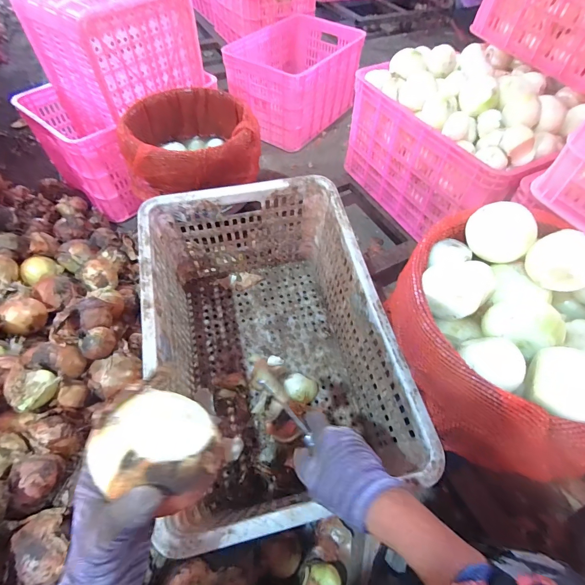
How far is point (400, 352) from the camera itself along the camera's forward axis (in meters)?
0.470

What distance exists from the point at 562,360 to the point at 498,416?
0.316 ft

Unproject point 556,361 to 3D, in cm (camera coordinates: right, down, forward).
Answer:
(27.9, 7.3, 35.7)

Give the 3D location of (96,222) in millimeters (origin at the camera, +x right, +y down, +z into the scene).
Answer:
(-597, -212, 1026)

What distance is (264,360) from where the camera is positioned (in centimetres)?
74.4

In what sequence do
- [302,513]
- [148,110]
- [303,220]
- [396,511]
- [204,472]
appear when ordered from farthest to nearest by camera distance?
1. [148,110]
2. [303,220]
3. [302,513]
4. [396,511]
5. [204,472]

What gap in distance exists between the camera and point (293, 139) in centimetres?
134.4

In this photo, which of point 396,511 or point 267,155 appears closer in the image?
point 396,511

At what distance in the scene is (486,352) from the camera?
387 millimetres

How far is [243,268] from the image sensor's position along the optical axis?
838 mm

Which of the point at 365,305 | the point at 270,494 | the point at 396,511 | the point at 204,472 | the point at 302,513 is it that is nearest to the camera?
the point at 204,472

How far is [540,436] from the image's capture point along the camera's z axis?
321 millimetres

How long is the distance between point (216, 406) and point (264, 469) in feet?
0.481

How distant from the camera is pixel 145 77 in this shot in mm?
958

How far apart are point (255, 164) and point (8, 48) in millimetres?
2031

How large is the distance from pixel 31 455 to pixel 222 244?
1.591ft

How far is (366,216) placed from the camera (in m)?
1.155

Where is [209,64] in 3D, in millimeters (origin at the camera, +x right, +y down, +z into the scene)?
(-455, -1261, 1860)

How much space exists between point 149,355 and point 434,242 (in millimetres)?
422

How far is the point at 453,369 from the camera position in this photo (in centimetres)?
36.0

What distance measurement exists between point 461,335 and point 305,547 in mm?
528

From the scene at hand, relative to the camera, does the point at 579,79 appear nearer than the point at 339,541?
No

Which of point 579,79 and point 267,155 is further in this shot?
point 267,155
